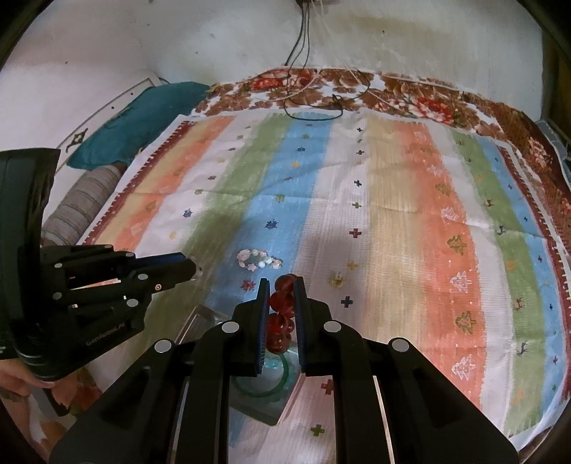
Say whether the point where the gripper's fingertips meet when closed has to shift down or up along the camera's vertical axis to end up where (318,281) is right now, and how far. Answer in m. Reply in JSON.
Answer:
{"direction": "down", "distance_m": 0.031}

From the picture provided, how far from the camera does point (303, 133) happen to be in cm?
54.5

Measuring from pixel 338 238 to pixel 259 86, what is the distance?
811 mm

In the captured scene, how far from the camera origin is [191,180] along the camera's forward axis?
19.47 inches

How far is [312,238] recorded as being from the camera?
342 millimetres

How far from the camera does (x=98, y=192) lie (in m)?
0.502

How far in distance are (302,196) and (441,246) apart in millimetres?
266

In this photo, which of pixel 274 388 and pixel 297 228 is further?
pixel 297 228

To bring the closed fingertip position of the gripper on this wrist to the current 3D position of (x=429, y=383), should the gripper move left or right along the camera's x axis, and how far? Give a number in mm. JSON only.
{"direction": "right", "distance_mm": 45}

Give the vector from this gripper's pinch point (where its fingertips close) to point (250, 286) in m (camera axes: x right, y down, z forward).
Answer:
(-0.051, 0.041, 0.181)

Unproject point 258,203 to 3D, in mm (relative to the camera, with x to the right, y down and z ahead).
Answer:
(-50, -57, 412)

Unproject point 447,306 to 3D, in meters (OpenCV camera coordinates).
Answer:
(0.233, 0.104, 0.238)

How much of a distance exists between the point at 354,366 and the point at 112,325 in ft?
0.347

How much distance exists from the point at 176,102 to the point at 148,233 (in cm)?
67.7

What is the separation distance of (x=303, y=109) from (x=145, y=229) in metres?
0.595

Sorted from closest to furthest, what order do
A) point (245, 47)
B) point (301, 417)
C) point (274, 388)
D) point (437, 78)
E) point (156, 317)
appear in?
1. point (301, 417)
2. point (274, 388)
3. point (156, 317)
4. point (437, 78)
5. point (245, 47)

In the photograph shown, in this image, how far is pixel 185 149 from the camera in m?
0.610

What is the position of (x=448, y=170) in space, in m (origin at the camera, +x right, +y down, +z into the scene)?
(0.387, -0.149, 0.398)

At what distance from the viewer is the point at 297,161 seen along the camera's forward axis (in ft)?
1.552

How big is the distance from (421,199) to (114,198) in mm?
818

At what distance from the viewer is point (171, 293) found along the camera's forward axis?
0.312 meters

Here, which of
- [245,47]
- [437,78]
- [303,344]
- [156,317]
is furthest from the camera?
[245,47]

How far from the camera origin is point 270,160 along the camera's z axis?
1.604 ft

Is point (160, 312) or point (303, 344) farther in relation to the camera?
point (160, 312)

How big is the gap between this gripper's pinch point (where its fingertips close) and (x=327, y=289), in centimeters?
17.5

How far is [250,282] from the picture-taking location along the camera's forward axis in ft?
1.033

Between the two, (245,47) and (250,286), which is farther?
(245,47)
